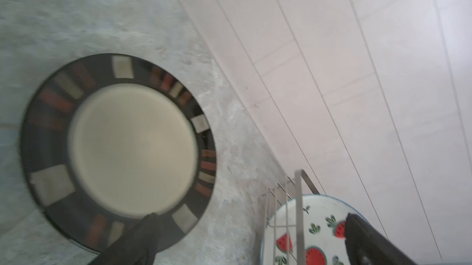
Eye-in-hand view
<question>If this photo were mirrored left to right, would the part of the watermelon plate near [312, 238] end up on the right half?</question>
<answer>no</answer>
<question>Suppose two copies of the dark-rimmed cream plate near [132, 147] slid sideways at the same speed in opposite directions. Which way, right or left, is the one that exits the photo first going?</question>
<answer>left</answer>
